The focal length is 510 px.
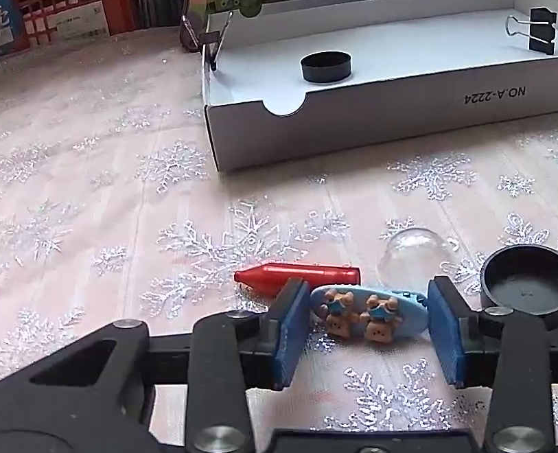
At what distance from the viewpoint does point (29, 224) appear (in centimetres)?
24.4

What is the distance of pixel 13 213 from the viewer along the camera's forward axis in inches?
10.06

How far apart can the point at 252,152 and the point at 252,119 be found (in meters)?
0.02

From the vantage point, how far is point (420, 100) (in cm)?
23.9

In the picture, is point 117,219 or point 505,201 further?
point 117,219

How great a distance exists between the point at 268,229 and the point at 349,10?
0.954 feet

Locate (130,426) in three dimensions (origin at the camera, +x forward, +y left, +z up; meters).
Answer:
(0.066, 0.022, -0.028)

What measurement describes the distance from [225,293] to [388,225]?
0.07m

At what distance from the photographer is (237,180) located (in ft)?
0.81

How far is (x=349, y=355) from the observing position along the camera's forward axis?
156mm

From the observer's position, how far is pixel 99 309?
0.620 feet

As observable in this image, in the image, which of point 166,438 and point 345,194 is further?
point 345,194

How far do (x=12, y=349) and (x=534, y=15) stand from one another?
386mm

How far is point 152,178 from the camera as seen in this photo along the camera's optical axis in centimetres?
26.0

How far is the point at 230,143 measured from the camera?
0.794ft

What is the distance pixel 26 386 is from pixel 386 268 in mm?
138

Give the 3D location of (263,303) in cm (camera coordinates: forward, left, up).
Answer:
(18.2, 0.6, -2.8)

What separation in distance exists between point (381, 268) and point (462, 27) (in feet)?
1.00

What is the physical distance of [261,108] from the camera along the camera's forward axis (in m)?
0.23

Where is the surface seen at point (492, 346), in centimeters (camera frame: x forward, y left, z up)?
(9.8, -4.3, -2.6)

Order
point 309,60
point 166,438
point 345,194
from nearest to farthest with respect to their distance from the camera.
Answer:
point 166,438 → point 345,194 → point 309,60

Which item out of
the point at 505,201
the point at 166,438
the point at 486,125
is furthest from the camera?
the point at 486,125

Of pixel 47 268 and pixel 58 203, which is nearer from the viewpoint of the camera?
pixel 47 268
